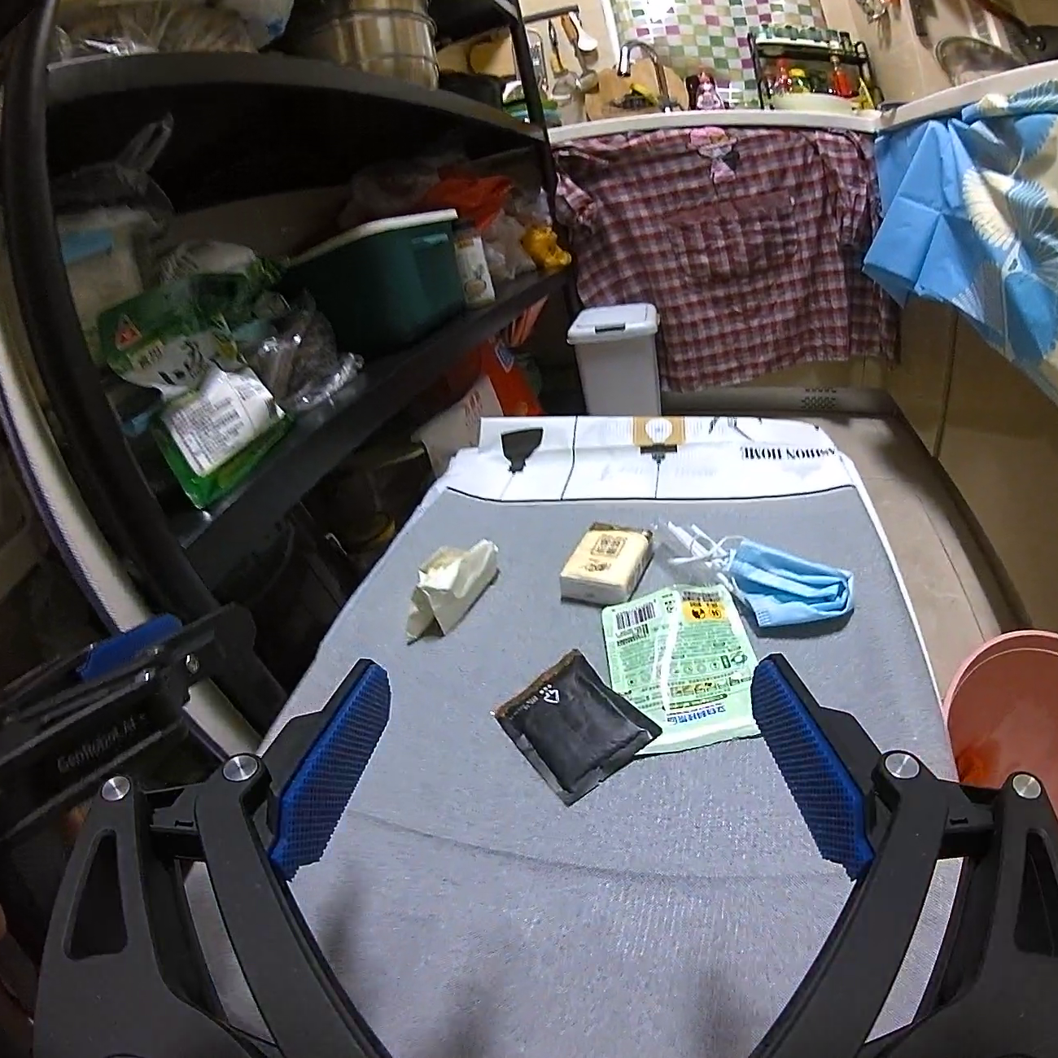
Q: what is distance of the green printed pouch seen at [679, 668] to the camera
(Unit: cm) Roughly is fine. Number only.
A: 31
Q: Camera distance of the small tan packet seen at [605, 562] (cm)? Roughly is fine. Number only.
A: 38
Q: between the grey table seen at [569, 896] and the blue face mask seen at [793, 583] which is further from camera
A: blue face mask
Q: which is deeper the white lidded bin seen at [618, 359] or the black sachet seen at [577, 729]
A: white lidded bin
